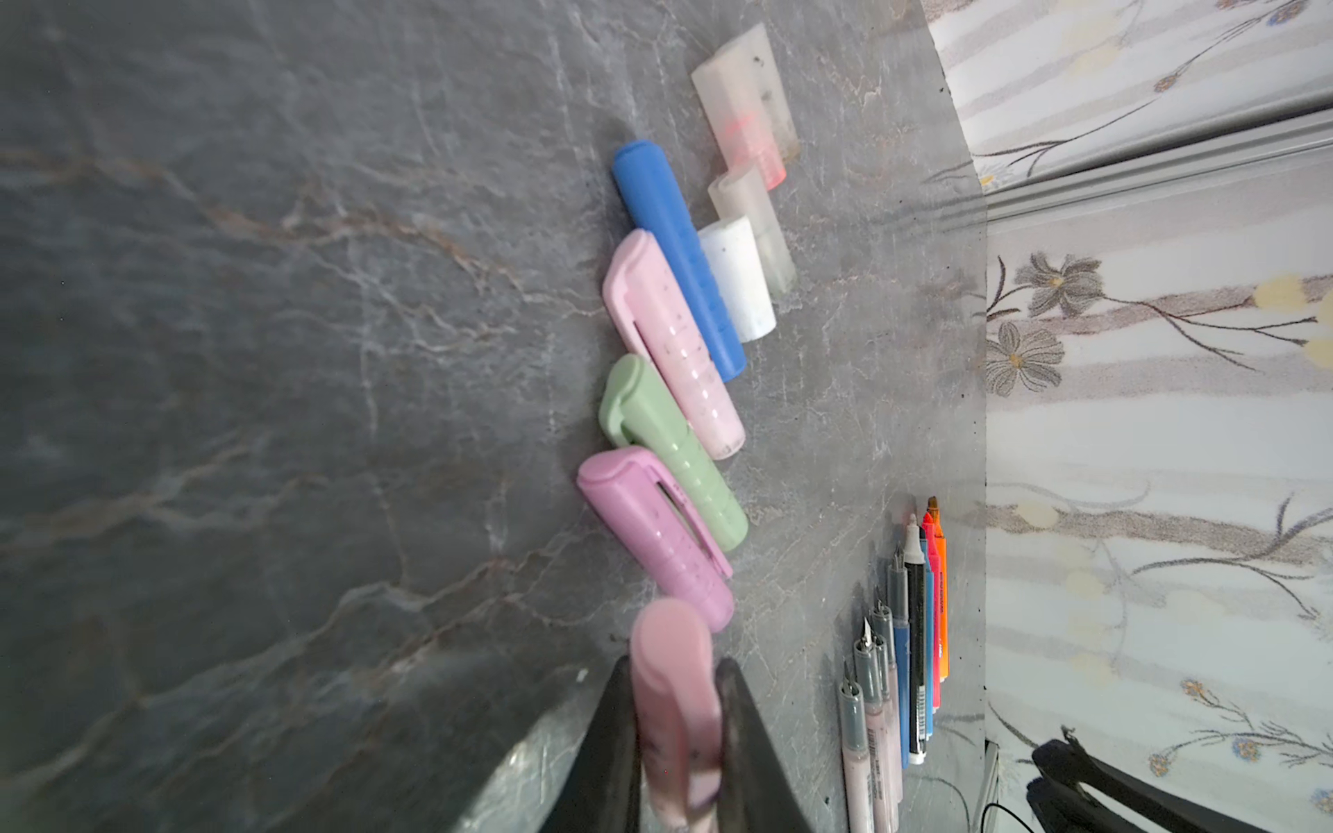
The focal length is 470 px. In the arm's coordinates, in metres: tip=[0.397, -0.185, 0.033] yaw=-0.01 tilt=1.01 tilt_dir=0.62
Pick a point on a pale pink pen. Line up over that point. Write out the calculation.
Pale pink pen: at (677, 707)
Going straight down, the gripper lands at: (618, 652)
Offset right in the image ~ -0.015 m (measured parallel to the ground, though from here the point appears right of the landing spot)
Offset up in the image ~ 0.005 m (measured parallel to the ground, though from here the point appears below the landing spot)
Image right, in the arm's axes = (cos(yaw), sin(yaw)) = (cos(-0.01), sin(-0.01)) = (1.000, -0.010)
Image up, in the arm's axes = (-sin(yaw), cos(yaw)) = (0.010, 1.000)
Move = offset right * image right + offset up * image up = -0.015 * (1.000, -0.010) + 0.005 * (0.010, 1.000) = (-0.015, 0.005) m
Target = tip + move = (0.397, -0.185) + (-0.015, 0.005) = (0.382, -0.180) m
Length of the move = sqrt((-0.015)**2 + 0.005**2) = 0.016 m
Already lined up (within 0.02 m)? 0.016 < 0.02, so yes
